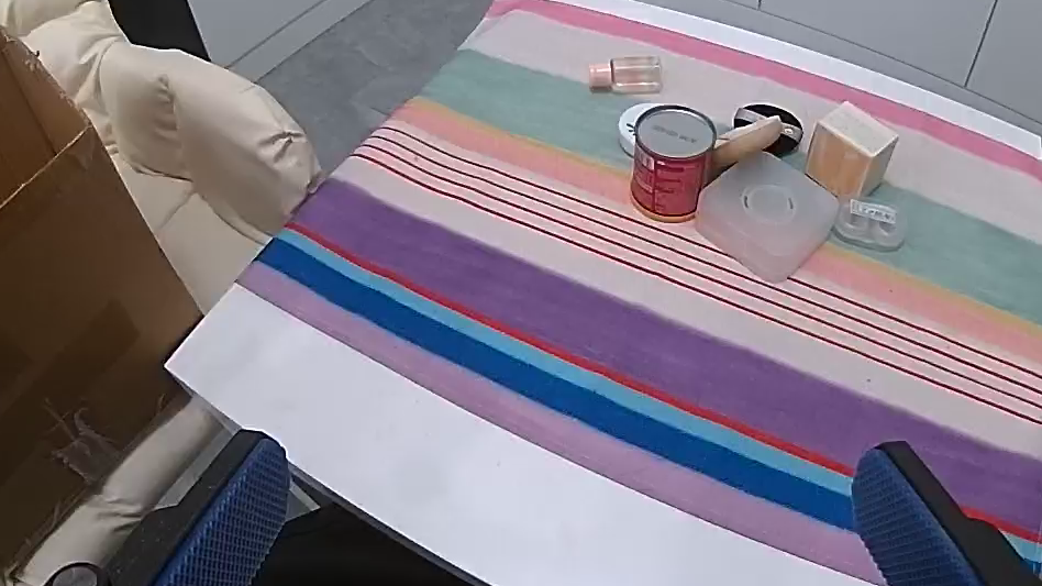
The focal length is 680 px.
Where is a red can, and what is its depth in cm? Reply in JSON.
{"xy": [674, 165], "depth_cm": 42.6}
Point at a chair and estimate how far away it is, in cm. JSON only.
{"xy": [47, 17], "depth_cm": 52.9}
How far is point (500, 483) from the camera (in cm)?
34.9
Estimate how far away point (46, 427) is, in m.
0.326
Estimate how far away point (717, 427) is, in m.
0.365
